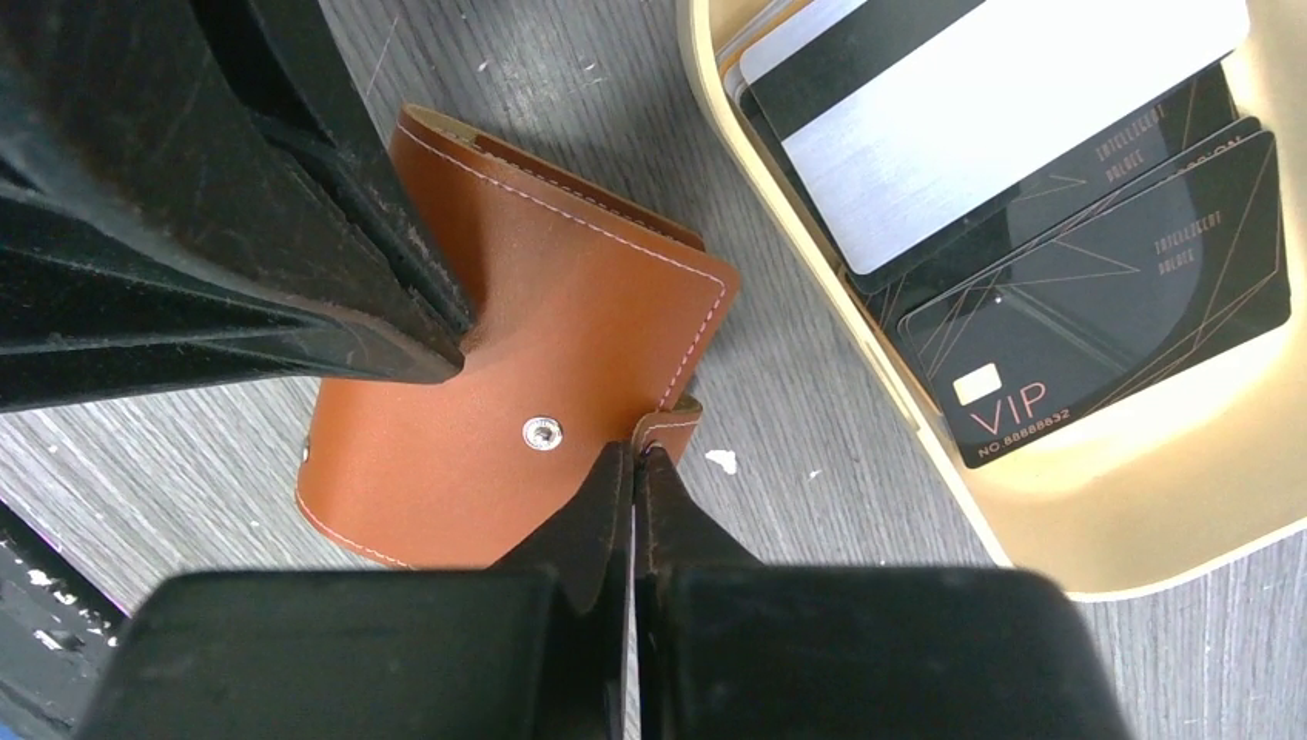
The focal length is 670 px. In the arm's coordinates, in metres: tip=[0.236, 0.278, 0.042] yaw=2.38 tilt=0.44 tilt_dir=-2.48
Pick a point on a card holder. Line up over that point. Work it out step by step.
Card holder: at (447, 463)
Where the gripper would land: (625, 396)
Offset right in the picture: about -0.041 m
Offset up in the picture: about -0.002 m
Picture right, in the arm's axes = (cos(yaw), sin(yaw)) = (cos(2.38), sin(2.38)) = (-0.724, 0.690)
Picture up, in the arm's axes = (-sin(yaw), cos(yaw)) = (-0.690, -0.724)
Move = offset right * picture right + offset up * picture up = -0.041 * (-0.724, 0.690) + (-0.002) * (-0.690, -0.724) = (0.031, -0.027) m
Goal = tip + move = (0.236, 0.278) + (0.031, -0.027) = (0.267, 0.251) m
Distance to move = sqrt(0.031^2 + (-0.027)^2) = 0.041 m
Lined up to begin with (within 0.02 m)? 0.041 >= 0.02, so no
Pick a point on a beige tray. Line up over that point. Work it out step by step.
Beige tray: at (1155, 492)
Where the gripper would land: (625, 396)
Offset right in the picture: about 0.139 m
Offset up in the picture: about -0.023 m
Picture right, in the arm's axes = (cos(yaw), sin(yaw)) = (cos(2.38), sin(2.38)) = (-0.724, 0.690)
Picture up, in the arm's axes = (-sin(yaw), cos(yaw)) = (-0.690, -0.724)
Move = offset right * picture right + offset up * picture up = 0.139 * (-0.724, 0.690) + (-0.023) * (-0.690, -0.724) = (-0.085, 0.113) m
Goal = tip + move = (0.236, 0.278) + (-0.085, 0.113) = (0.151, 0.391) m
Distance to move = sqrt((-0.085)^2 + 0.113^2) = 0.141 m
Lined up to begin with (within 0.02 m)? 0.141 >= 0.02, so no
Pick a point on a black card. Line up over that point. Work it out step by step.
Black card: at (1150, 289)
Where the gripper would land: (625, 396)
Offset right in the picture: about 0.126 m
Offset up in the picture: about 0.032 m
Picture right, in the arm's axes = (cos(yaw), sin(yaw)) = (cos(2.38), sin(2.38)) = (-0.724, 0.690)
Picture up, in the arm's axes = (-sin(yaw), cos(yaw)) = (-0.690, -0.724)
Move = offset right * picture right + offset up * picture up = 0.126 * (-0.724, 0.690) + 0.032 * (-0.690, -0.724) = (-0.113, 0.064) m
Goal = tip + move = (0.236, 0.278) + (-0.113, 0.064) = (0.123, 0.342) m
Distance to move = sqrt((-0.113)^2 + 0.064^2) = 0.130 m
Lined up to begin with (within 0.02 m)? 0.130 >= 0.02, so no
